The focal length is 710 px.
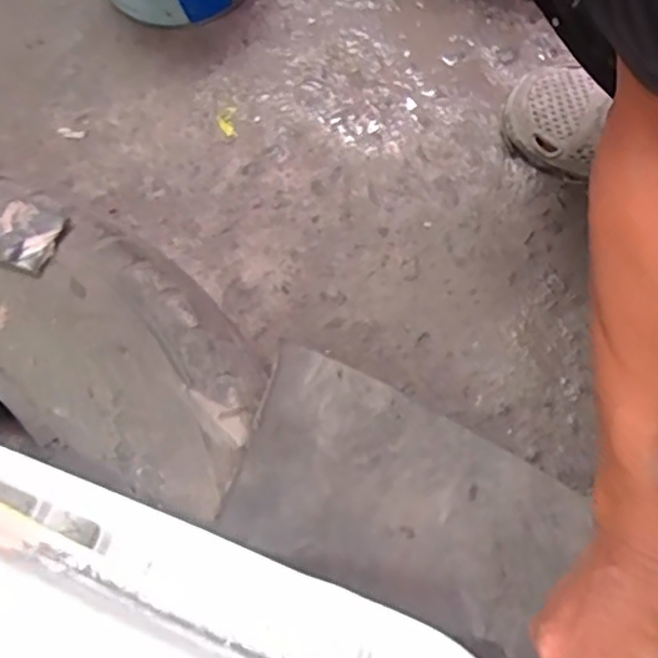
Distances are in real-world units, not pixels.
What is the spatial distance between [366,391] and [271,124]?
0.327 metres

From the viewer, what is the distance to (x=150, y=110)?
711 millimetres

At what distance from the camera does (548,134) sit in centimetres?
60.8

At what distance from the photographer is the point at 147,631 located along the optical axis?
1.293ft

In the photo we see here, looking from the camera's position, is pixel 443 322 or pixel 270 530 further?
pixel 443 322

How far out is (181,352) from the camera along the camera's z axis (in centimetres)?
46.1

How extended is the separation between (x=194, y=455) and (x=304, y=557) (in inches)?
3.43

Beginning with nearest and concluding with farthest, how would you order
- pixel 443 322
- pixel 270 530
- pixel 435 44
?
pixel 270 530 < pixel 443 322 < pixel 435 44

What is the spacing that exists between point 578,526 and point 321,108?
43.3cm

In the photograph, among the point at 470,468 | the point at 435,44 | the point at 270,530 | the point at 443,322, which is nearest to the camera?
the point at 270,530

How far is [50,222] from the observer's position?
49.0 centimetres

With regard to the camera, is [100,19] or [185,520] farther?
[100,19]

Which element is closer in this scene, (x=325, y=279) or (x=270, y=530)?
(x=270, y=530)

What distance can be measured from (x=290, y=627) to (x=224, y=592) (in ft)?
0.130

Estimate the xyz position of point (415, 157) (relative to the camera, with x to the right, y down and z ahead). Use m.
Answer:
(0.082, -0.163, 0.656)

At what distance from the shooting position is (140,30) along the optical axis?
2.342 ft

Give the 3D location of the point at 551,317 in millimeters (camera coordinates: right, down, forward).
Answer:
(196, -10, 612)

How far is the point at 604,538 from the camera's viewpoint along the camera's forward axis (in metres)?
0.396

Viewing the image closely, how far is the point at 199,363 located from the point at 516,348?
28.2cm

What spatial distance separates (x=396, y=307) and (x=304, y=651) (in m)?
0.305

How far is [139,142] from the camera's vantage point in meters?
0.703

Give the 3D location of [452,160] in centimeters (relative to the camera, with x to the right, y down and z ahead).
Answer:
(11.7, -16.0, 65.1)

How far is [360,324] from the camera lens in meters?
0.632
